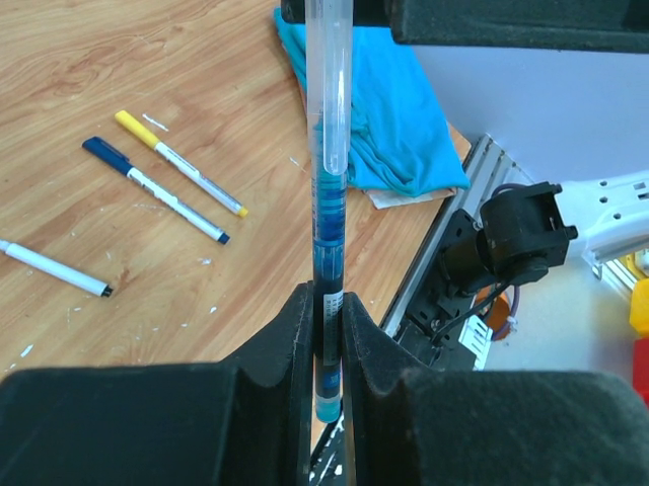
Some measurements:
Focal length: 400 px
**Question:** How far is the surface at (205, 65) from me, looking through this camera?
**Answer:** About 0.429 m.

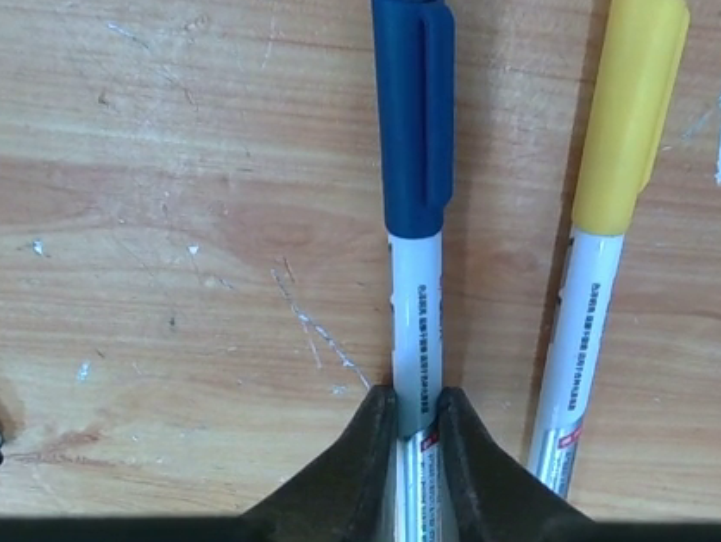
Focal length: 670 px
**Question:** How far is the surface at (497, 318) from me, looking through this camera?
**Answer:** About 0.140 m.

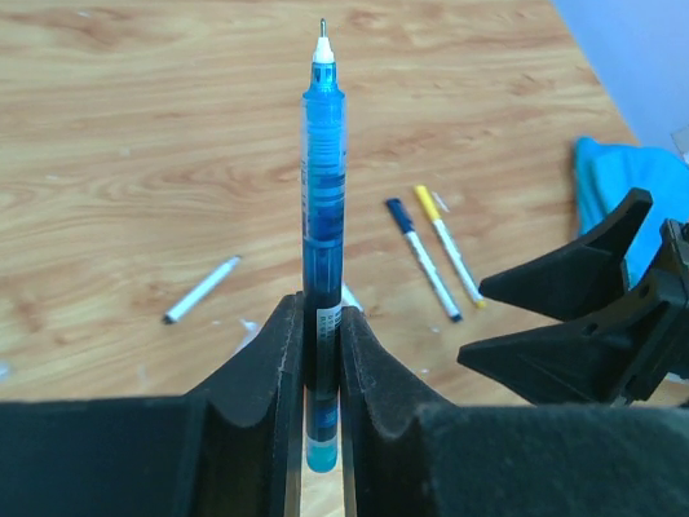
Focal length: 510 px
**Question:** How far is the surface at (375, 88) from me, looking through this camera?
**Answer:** About 0.582 m.

